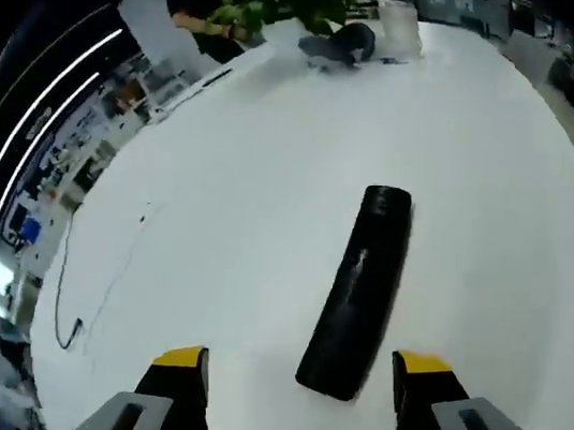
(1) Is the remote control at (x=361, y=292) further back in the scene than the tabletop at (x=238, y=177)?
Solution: no
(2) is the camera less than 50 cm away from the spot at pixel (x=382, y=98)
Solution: yes
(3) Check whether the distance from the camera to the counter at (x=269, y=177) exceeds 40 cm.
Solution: no
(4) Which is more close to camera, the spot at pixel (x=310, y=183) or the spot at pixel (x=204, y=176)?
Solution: spot at pixel (x=310, y=183)
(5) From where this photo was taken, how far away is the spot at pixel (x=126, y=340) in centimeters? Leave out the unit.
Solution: 18
